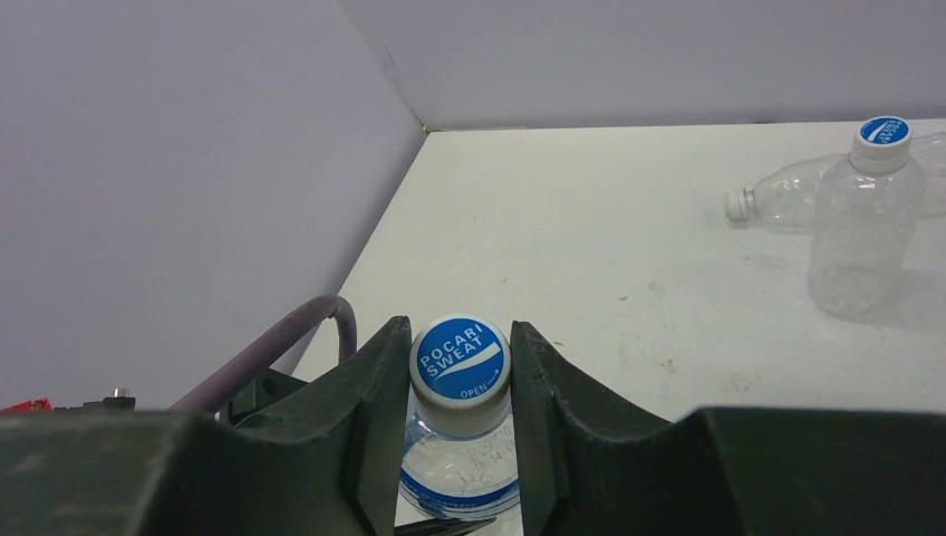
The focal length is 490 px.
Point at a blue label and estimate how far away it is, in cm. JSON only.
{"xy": [461, 356], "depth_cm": 13.3}
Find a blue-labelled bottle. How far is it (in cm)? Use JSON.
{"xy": [444, 404], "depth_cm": 12.7}
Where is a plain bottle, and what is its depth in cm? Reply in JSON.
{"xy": [868, 206], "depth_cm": 35.0}
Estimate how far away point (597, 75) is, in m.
0.669
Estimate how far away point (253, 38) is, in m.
0.636
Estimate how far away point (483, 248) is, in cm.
70.6
